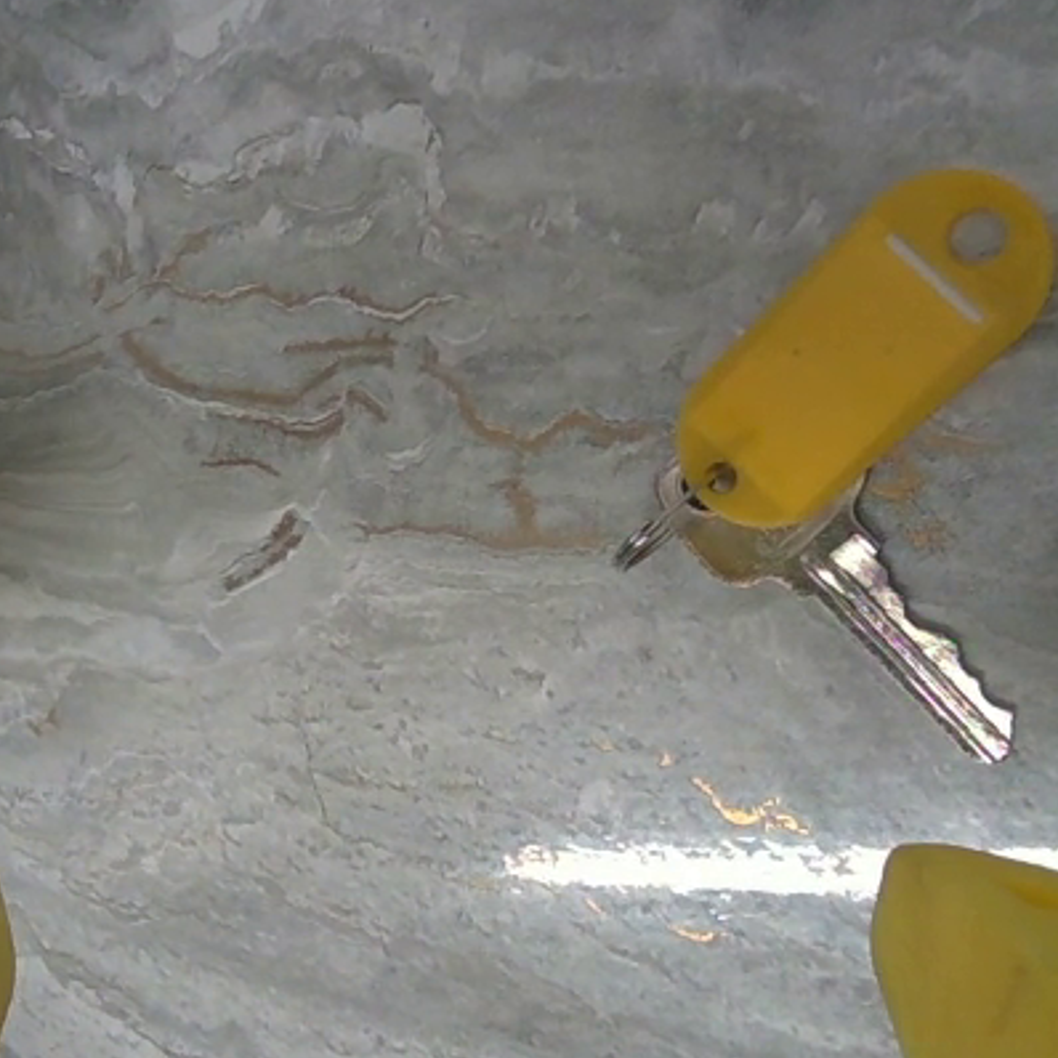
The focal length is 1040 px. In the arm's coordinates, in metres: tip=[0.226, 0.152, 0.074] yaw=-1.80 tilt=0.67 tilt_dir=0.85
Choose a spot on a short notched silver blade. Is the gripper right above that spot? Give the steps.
Short notched silver blade: at (902, 631)
Spot straight below the gripper: (694, 711)
Error right in the picture ≈ 0.026 m
Error up in the picture ≈ 0.015 m
Picture right, in the arm's axes = (cos(yaw), sin(yaw)) = (cos(-1.80), sin(-1.80)) = (-0.227, -0.974)
Picture up, in the arm's axes = (-sin(yaw), cos(yaw)) = (0.974, -0.227)
Move = error right × picture right + error up × picture up = 0.026 × (-0.227, -0.974) + 0.015 × (0.974, -0.227) = (0.009, -0.029) m
Target = tip + move = (0.226, 0.152) + (0.009, -0.029) = (0.235, 0.123) m
Distance to move = √(0.009² + (-0.029)²) = 0.030 m
Lined up (within 0.02 m)? 0.030 ≥ 0.02, so no
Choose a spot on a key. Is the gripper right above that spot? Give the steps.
Key: at (825, 394)
Spot straight below the gripper: (694, 711)
Error right in the picture ≈ 0.017 m
Error up in the picture ≈ 0.044 m
Picture right, in the arm's axes = (cos(yaw), sin(yaw)) = (cos(-1.80), sin(-1.80)) = (-0.227, -0.974)
Picture up, in the arm's axes = (-sin(yaw), cos(yaw)) = (0.974, -0.227)
Move = error right × picture right + error up × picture up = 0.017 × (-0.227, -0.974) + 0.044 × (0.974, -0.227) = (0.039, -0.027) m
Target = tip + move = (0.226, 0.152) + (0.039, -0.027) = (0.265, 0.125) m
Distance to move = √(0.039² + (-0.027)²) = 0.047 m
Lined up (within 0.02 m)? 0.047 ≥ 0.02, so no
